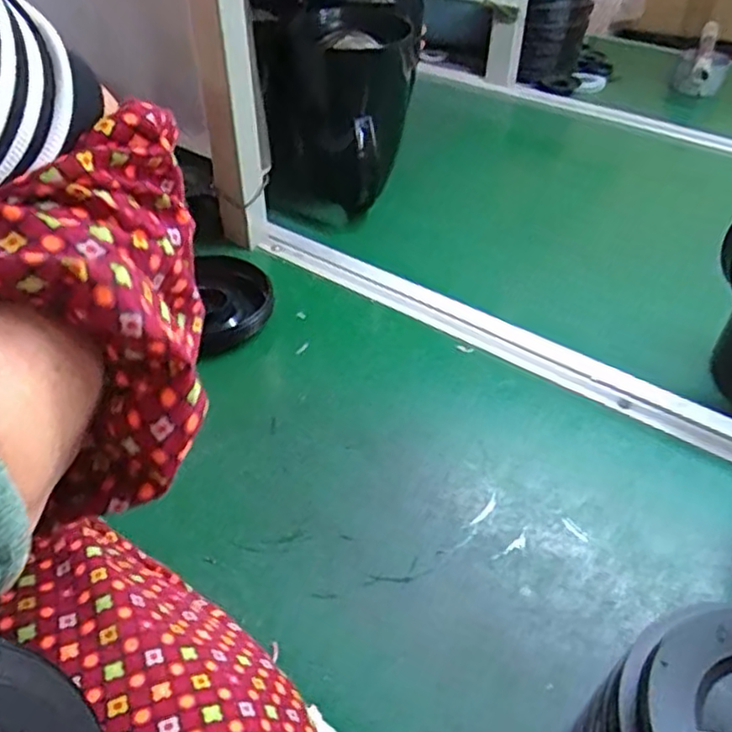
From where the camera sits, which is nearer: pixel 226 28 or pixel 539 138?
pixel 226 28

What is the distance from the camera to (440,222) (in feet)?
2.86

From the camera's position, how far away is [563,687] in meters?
0.38

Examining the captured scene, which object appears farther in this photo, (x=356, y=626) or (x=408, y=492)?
(x=408, y=492)

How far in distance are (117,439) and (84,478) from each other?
22 mm

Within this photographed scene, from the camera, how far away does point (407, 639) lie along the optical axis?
40.6cm

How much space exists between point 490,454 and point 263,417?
0.18m

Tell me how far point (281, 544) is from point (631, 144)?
0.84 metres

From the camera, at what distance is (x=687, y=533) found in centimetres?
46.7

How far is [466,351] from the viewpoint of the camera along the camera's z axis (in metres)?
0.59

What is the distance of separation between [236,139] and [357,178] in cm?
17.1

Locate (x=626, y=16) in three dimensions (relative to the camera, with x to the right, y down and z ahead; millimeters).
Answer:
(647, -868, 1661)

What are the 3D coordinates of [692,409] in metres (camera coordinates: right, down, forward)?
(0.260, 0.035, 0.535)

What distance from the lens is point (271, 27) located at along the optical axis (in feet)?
2.41

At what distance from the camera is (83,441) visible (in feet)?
0.79

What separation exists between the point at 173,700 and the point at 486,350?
412 millimetres

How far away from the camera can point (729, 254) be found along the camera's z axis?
50.4 centimetres

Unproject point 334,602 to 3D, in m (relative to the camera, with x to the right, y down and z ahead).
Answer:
(-0.020, 0.149, 0.422)

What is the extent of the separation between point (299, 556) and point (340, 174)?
0.48 m

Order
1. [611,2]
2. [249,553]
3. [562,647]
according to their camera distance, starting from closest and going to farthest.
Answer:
[562,647], [249,553], [611,2]

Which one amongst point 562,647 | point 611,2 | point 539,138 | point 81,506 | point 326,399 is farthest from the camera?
point 611,2

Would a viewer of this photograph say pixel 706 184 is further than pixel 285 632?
Yes

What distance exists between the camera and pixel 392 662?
39.6 cm
